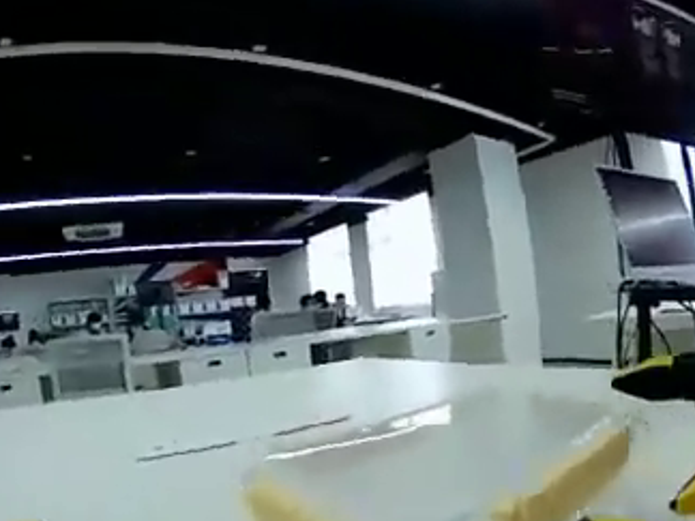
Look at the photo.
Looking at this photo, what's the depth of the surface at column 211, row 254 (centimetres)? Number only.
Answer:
597
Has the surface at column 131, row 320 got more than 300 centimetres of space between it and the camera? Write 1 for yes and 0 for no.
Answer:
1
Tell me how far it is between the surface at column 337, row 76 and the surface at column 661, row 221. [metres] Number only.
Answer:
2.95
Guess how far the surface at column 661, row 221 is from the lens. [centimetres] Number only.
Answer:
82
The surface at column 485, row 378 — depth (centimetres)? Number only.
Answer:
80
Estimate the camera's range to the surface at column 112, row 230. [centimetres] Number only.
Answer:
532
